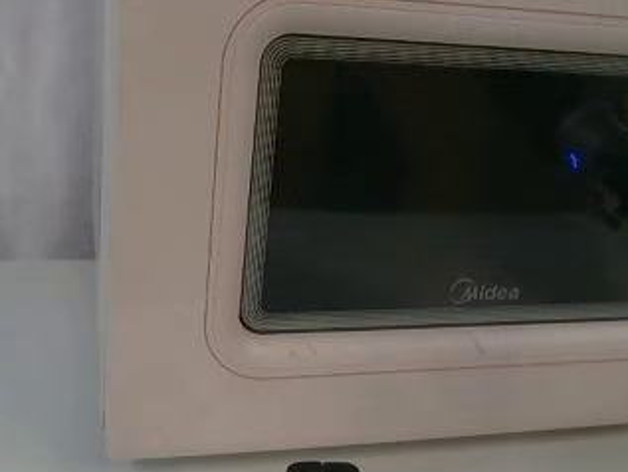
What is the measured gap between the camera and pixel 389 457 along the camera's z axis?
1.228 ft

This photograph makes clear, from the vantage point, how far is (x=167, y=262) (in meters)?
0.30

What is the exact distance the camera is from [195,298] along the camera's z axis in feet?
1.02

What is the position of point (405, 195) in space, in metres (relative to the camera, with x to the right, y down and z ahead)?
(0.038, -0.017, 0.329)

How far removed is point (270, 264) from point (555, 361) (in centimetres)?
15.0

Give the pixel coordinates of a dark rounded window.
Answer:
(498, 189)

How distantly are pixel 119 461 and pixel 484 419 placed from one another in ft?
0.56

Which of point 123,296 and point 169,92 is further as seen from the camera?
point 123,296

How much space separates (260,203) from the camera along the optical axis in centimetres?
30.8

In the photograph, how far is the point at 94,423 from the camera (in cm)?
37.8

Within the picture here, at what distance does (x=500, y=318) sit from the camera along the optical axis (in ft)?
1.21

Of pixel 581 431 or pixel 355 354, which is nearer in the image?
pixel 355 354

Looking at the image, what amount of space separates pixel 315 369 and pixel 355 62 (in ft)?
0.43

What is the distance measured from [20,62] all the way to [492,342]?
0.40 metres

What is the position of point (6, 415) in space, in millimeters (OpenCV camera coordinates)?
(-149, 87, 376)

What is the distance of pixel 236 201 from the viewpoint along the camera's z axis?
0.30 m

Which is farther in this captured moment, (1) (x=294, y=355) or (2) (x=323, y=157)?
(1) (x=294, y=355)

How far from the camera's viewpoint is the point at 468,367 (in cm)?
36.4
